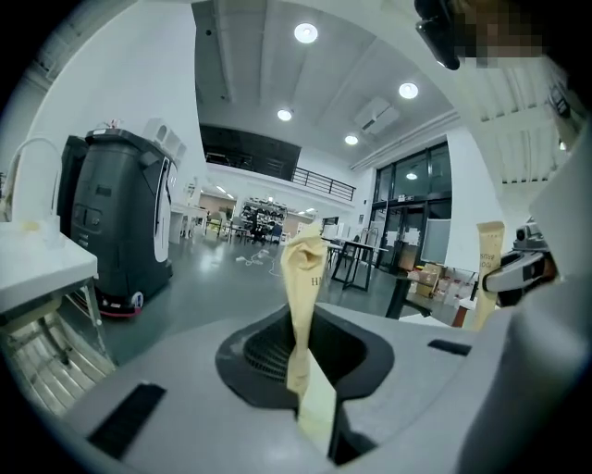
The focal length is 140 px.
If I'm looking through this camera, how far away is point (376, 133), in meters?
4.646
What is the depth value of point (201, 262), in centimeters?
177.2
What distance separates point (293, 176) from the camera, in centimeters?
631.7
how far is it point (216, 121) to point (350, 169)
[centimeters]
702.1
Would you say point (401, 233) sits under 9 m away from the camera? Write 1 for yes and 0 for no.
1
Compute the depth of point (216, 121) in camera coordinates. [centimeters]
488.6
